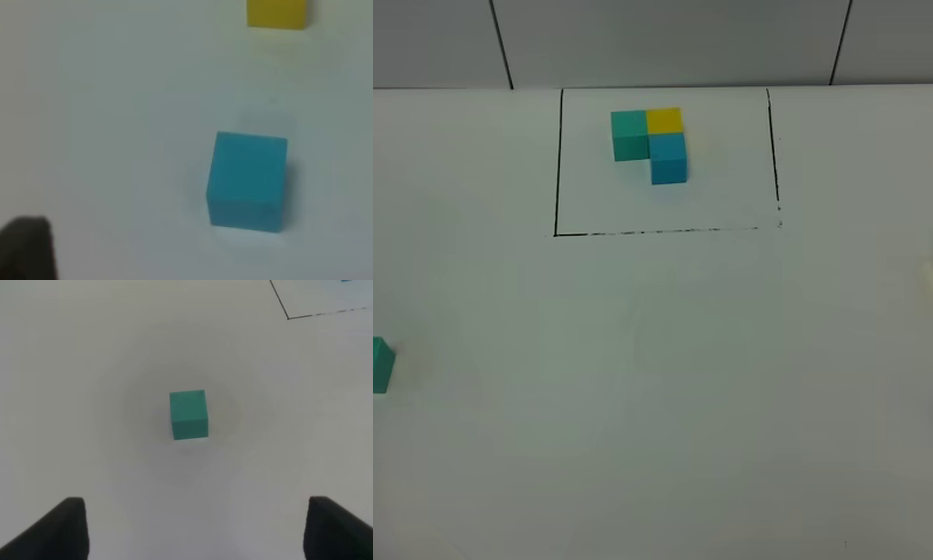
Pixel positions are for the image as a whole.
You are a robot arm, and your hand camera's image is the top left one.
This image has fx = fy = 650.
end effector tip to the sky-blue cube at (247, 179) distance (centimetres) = 22
